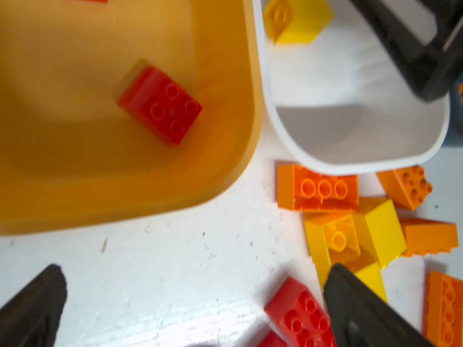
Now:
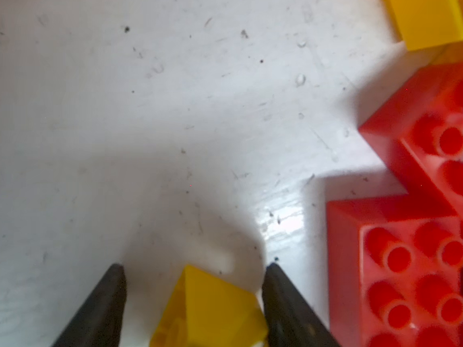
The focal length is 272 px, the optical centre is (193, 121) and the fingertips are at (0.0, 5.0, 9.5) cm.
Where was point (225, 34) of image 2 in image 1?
[243, 242]
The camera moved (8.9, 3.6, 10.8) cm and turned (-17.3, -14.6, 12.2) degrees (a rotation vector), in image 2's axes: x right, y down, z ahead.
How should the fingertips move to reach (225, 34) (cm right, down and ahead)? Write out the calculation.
Match in image 1: (243, 242)
Lens distortion: small
With the camera's turn undone = (243, 242) rotated by (17.3, 14.6, -12.2) degrees = (330, 139)
Disparity in x = 330 − 225 = 105 px
Pixels from centre = 330 − 193 = 137 px
Depth = (focal length × move right − pixels from centre × move ahead) / disparity = (272 × 8.9 − 137 × 10.8) / 105 = (2420.8 − 1479.6) / 105 = 941.2 / 105 = 9.0 cm
Right of the camera ≈ 1.1 cm
Down from the camera ≈ -2.7 cm
Offset = (right, down, depth) − fingertips = (1.1, -2.7, 9.0) − (0.0, 5.0, 9.5) = (1.1, -7.7, -0.5) cm
Would closing now pinch that exact spot? no
